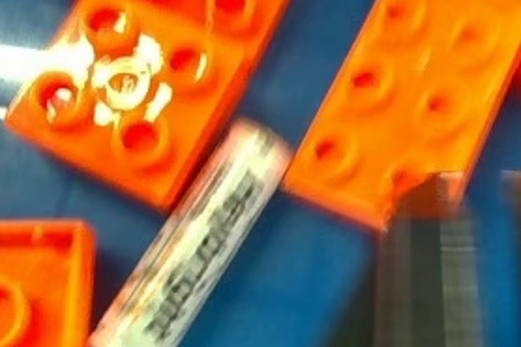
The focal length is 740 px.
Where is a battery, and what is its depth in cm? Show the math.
Location: (145, 325)
Opposite edges: (161, 229), (223, 271)
Apparent span = sqrt((223 - 161)**2 + (271 - 229)**2) = 75 px
Actual span ~ 1.3 cm
Depth = focal length * actual span / apparent span = 740 * 1.3 / 75 = 12.8 cm
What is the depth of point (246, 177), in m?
0.135
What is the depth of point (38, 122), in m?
0.127
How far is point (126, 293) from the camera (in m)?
0.128
